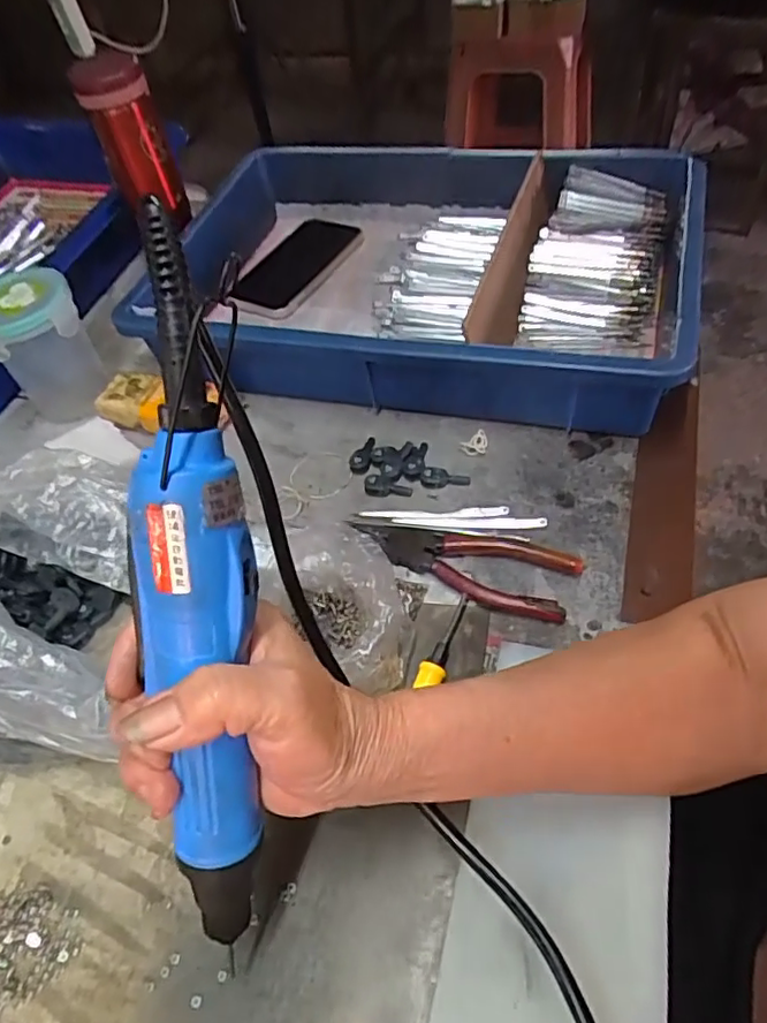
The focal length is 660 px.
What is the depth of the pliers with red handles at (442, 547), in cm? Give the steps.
Opposite edges: (350, 523), (581, 573)
True span ≈ 15.3 cm
Span in the image = √((581 − 350)² + (573 − 523)²) = 236 px
Depth = focal length × true span / span in the image = 660 × 15.3 / 236 = 42.8 cm
